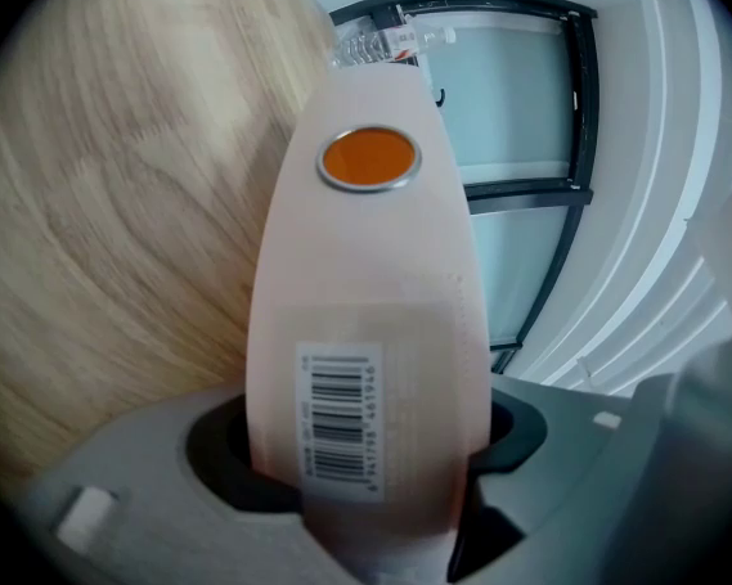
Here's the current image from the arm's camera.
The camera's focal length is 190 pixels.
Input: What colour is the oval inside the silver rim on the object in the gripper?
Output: The oval is orange.
Input: Please tell me the depth of point (308,255) as seen from the camera.
Output: 8.7cm
Input: Point (432,283) to the barcode label at (341,414), how far?
Output: 6.3cm
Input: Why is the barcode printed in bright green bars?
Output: It isn't; its bars are black
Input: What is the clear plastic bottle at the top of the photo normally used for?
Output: Holding drinks
